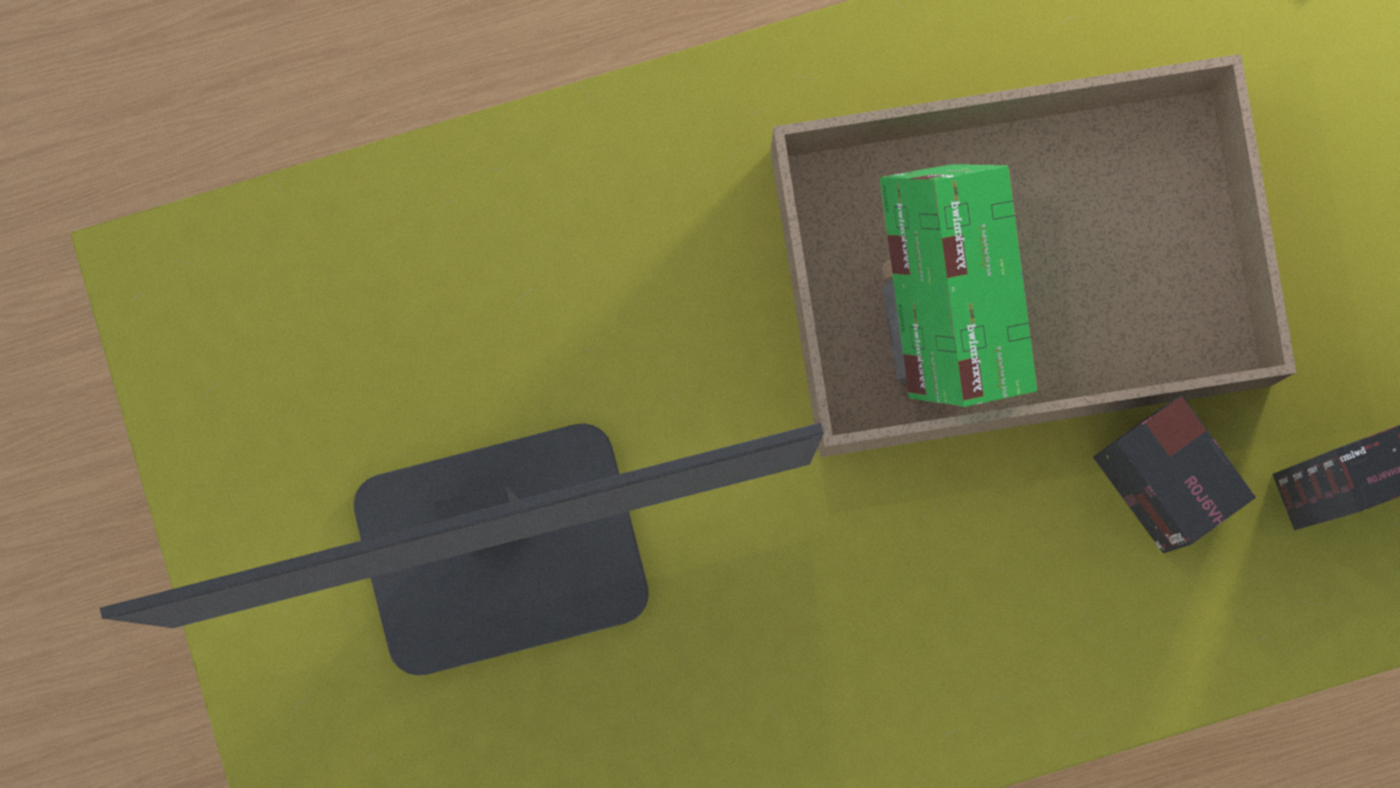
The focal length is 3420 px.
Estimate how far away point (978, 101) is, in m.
2.739
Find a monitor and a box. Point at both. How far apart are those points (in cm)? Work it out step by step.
Monitor: pixel (500, 578), depth ≈ 281.5 cm
Box: pixel (958, 284), depth ≈ 266.2 cm
Gap in the image plane ≈ 43.6 cm
Depth gap = 281.5 - 266.2 = 15.3 cm
Distance = √(gap in the image plane² + depth gap²) = √(43.6² + 15.3²) = 46.2 cm
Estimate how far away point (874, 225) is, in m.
2.848
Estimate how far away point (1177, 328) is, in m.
2.840
